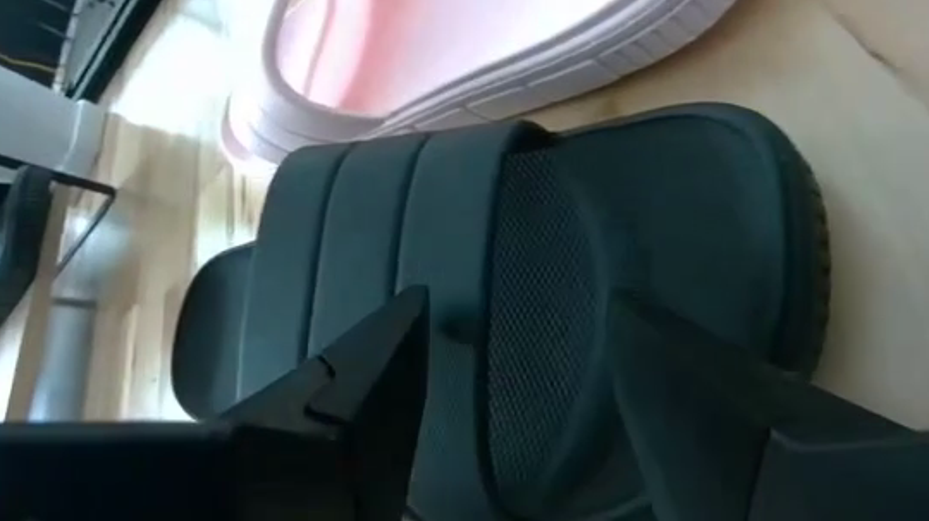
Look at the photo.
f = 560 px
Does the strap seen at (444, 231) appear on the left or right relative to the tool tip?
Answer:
Left.
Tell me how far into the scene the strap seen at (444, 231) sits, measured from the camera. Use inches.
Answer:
4.6 inches.
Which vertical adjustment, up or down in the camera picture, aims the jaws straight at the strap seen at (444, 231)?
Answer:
Up.
